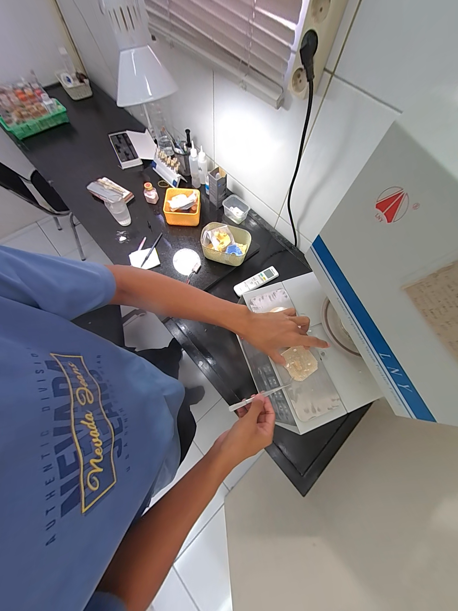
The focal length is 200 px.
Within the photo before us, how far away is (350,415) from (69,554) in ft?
2.23

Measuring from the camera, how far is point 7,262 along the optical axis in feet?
0.70

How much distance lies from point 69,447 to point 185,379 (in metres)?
1.16

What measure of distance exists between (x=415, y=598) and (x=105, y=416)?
23.30 inches

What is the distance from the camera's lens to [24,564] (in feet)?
0.48

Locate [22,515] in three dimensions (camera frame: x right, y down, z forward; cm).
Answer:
(-15.9, 16.2, 15.5)

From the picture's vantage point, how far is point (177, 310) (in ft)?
1.16

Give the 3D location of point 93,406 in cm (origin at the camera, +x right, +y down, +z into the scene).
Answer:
(-17.7, 13.1, 26.2)

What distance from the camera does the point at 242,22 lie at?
0.49m

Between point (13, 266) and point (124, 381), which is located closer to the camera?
point (13, 266)

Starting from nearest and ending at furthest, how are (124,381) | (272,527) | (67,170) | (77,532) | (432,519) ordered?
1. (77,532)
2. (124,381)
3. (432,519)
4. (272,527)
5. (67,170)

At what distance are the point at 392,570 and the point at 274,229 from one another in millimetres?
970

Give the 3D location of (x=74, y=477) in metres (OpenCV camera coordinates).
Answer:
(-0.153, 0.170, 0.199)

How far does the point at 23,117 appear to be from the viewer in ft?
3.32

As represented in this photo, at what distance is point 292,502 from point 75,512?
80.8 cm

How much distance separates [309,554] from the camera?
524mm

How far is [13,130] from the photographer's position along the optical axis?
102.3 cm

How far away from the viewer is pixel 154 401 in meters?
0.40

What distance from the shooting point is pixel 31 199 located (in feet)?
3.73

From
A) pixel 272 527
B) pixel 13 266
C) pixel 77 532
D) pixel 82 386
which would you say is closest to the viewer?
pixel 77 532

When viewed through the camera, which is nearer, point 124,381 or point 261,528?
point 124,381

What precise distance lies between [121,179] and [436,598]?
1525mm
